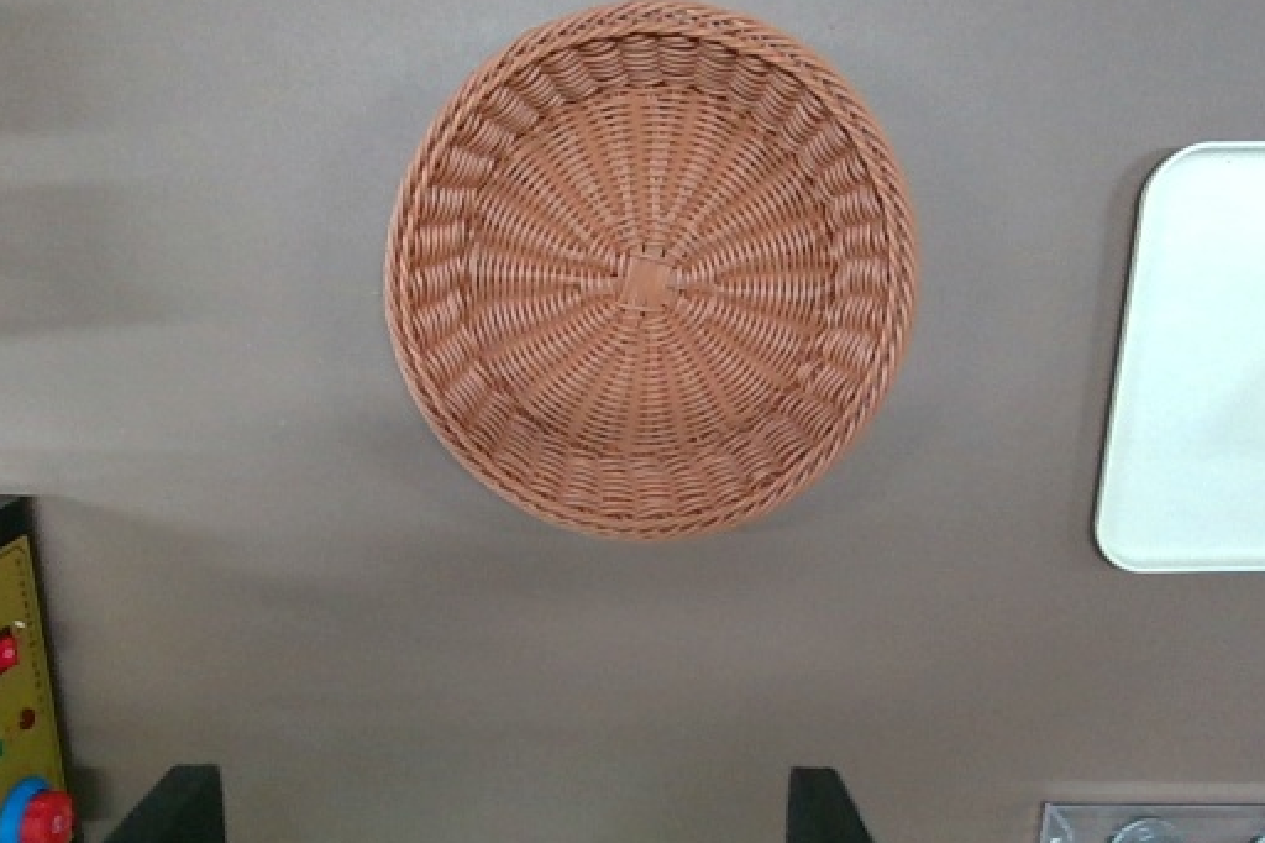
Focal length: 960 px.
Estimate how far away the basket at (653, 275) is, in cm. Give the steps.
True span ≈ 29.5 cm
Opposite edges: (651, 1), (651, 537)
Span in the image = 537 − 1 = 536 px
Depth = focal length × true span / span in the image = 960 × 29.5 / 536 = 52.8 cm
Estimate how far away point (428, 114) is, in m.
0.56
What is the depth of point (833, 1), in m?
0.54
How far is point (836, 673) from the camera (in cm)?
65.1
